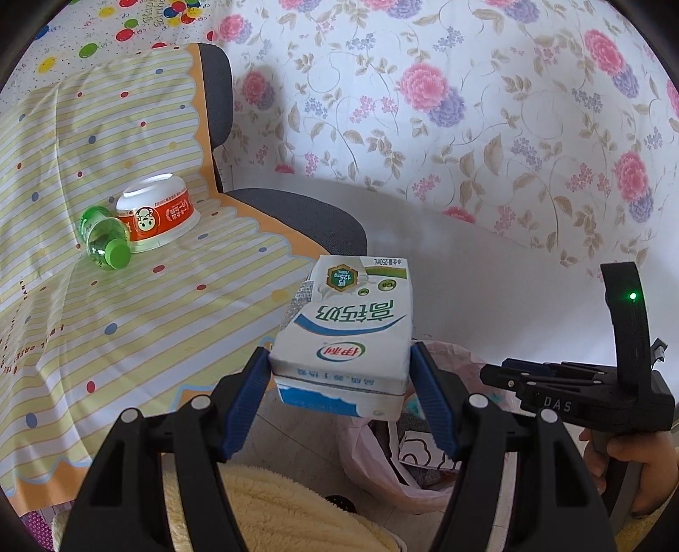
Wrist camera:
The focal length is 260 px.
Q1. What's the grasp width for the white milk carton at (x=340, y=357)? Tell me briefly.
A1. Around 0.064 m across.

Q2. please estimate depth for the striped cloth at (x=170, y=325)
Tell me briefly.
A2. The camera is 0.183 m from the striped cloth at (x=170, y=325).

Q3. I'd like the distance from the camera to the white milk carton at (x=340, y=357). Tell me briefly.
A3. The camera is 0.110 m from the white milk carton at (x=340, y=357).

